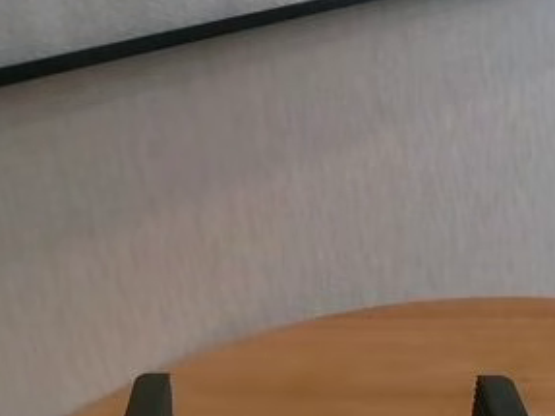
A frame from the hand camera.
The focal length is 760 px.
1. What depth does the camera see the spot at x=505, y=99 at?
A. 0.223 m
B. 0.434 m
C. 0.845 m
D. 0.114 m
C.
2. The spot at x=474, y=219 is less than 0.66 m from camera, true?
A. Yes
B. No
B.
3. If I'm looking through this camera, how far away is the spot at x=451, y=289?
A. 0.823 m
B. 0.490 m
A.
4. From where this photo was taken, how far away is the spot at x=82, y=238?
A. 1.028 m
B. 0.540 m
B.
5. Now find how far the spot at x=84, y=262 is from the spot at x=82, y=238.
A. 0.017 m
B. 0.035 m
A.
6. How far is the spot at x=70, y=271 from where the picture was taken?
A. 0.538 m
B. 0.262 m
A.
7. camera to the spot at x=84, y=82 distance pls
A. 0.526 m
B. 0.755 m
A.
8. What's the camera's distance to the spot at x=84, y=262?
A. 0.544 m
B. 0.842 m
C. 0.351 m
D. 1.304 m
A.
